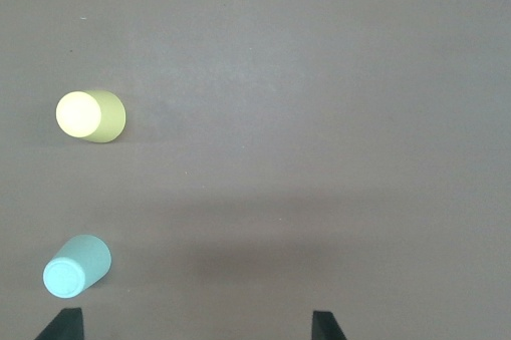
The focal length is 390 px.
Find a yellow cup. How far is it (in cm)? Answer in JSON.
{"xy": [91, 115], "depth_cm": 47.9}
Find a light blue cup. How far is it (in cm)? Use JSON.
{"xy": [82, 261], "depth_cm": 51.7}
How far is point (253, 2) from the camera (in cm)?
54.1
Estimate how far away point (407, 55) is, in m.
0.548
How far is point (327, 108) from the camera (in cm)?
55.8
